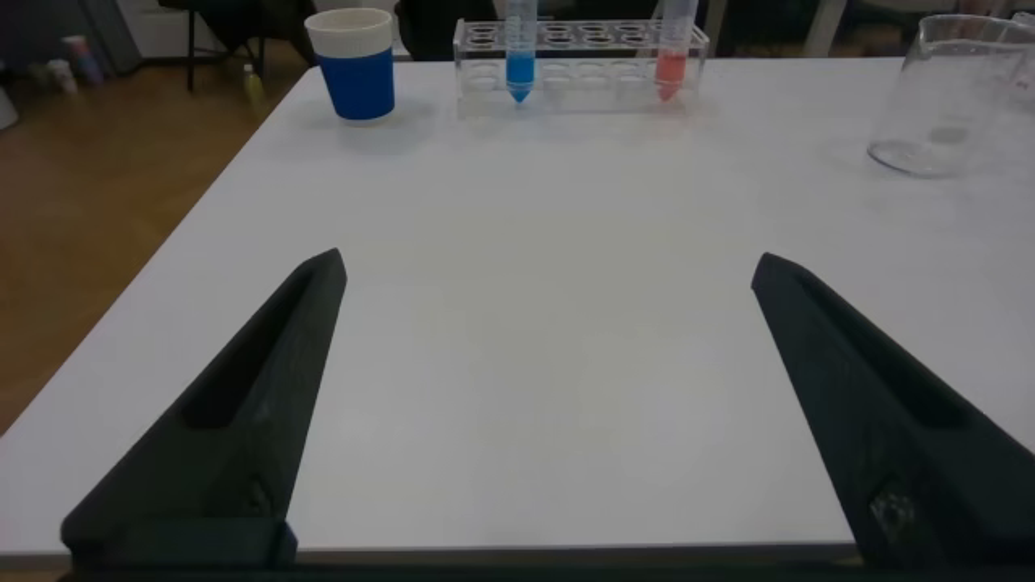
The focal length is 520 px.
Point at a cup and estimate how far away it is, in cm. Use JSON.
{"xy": [350, 31], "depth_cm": 44.1}
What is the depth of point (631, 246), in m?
0.360
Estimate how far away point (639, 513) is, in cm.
22.1
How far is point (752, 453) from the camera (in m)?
0.241
